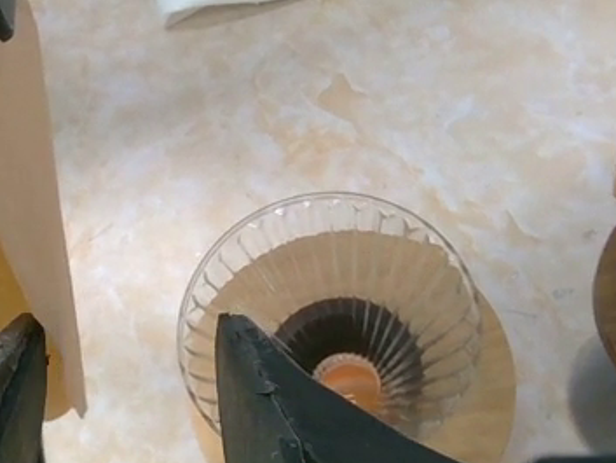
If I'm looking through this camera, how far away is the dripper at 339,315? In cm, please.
Roughly 30.3 centimetres.
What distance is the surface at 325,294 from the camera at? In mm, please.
306 millimetres.
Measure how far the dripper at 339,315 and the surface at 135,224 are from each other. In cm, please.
Roughly 24.6 centimetres in a straight line.
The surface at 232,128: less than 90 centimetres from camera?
Yes.
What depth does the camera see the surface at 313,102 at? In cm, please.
Close to 53.1 centimetres.
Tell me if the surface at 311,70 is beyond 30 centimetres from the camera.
Yes.
